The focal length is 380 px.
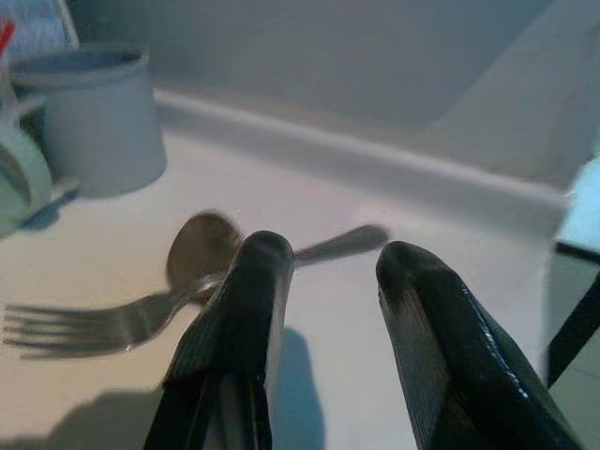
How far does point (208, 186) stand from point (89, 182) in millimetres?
76

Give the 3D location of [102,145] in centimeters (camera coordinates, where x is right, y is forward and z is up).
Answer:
(-12.7, 23.5, 5.0)

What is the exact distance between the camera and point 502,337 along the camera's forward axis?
0.064 meters

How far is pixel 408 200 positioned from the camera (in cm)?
24.5

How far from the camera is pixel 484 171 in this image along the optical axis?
224 millimetres

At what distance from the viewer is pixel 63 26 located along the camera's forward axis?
0.271 metres

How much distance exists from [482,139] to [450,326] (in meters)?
0.183

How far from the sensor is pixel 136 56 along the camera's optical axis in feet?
0.838

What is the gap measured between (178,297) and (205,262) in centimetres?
2.5

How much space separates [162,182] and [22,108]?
0.090 meters

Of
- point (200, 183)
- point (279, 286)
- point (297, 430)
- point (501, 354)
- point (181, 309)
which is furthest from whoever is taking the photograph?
point (200, 183)

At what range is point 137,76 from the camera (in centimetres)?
23.3

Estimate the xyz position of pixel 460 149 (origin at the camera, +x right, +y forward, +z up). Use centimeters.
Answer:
(9.3, 22.5, 4.6)

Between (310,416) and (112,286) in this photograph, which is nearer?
(310,416)

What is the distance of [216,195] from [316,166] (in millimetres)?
73

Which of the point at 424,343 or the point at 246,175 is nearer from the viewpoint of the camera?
the point at 424,343

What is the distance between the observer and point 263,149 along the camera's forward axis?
28.7 cm

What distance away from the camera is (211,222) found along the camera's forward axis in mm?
221

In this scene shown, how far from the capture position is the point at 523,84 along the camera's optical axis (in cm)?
19.3

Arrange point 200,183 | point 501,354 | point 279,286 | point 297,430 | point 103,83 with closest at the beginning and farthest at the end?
point 501,354 → point 279,286 → point 297,430 → point 103,83 → point 200,183

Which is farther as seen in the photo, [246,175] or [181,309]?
[246,175]

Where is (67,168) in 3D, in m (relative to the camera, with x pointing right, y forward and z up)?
(-0.150, 0.237, 0.037)

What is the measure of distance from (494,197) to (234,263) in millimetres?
188
